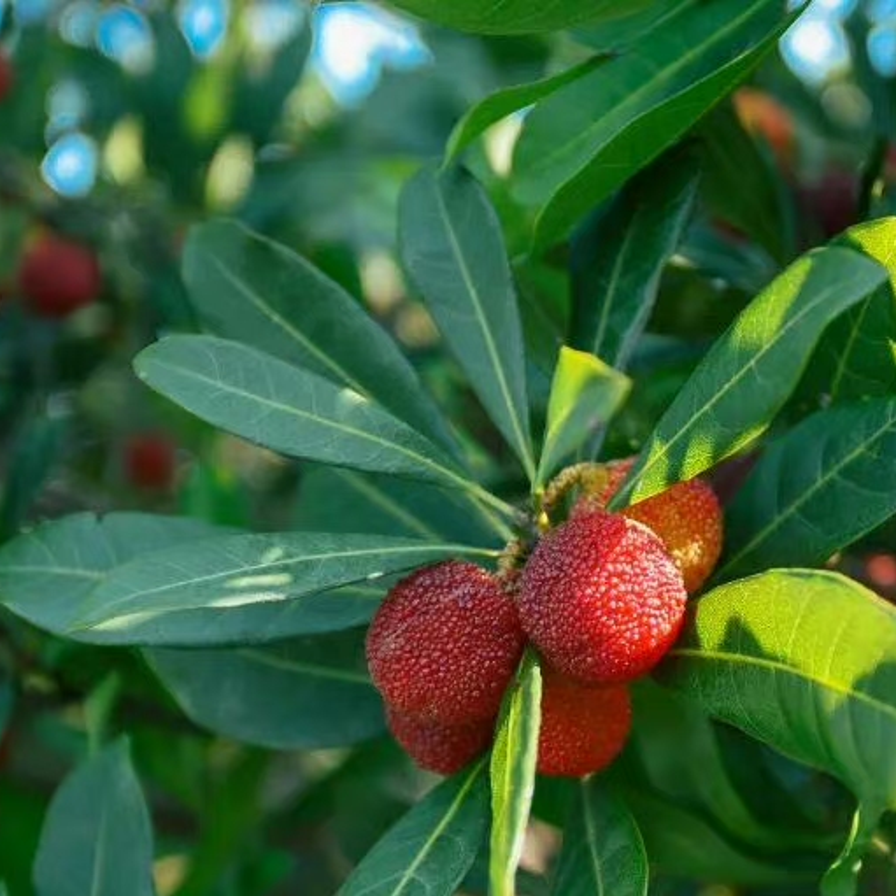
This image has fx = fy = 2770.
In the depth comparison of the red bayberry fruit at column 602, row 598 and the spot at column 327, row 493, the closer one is the red bayberry fruit at column 602, row 598.
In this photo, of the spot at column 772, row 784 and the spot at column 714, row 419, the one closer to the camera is the spot at column 714, row 419.
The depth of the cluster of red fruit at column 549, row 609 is 15.1 inches.
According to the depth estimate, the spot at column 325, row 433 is 15.6 inches from the camera.
